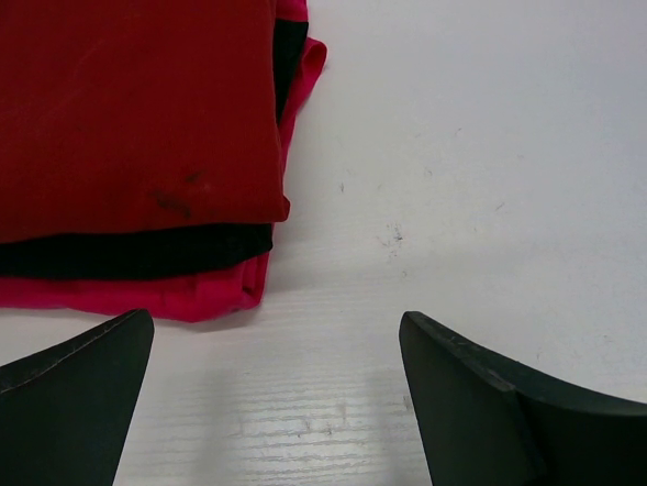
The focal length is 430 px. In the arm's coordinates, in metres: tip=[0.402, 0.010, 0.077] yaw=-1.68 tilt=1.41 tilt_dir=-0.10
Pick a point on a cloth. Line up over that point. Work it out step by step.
Cloth: pixel (165, 253)
Where the gripper would land: (287, 371)
Error right in the image ≈ -0.050 m
Error up in the image ≈ 0.039 m
Image right, in the arm's axes = (cos(yaw), sin(yaw)) = (cos(-1.68), sin(-1.68)) = (-0.109, -0.994)
Image up, in the arm's axes = (-sin(yaw), cos(yaw)) = (0.994, -0.109)
Move = error right × image right + error up × image up = -0.050 × (-0.109, -0.994) + 0.039 × (0.994, -0.109) = (0.044, 0.045) m
New position = tip + move = (0.402, 0.010) + (0.044, 0.045) = (0.446, 0.055) m
Distance to move = √(0.044² + 0.045²) = 0.063 m
Lined up to begin with (within 0.02 m)? 0.063 ≥ 0.02, so no
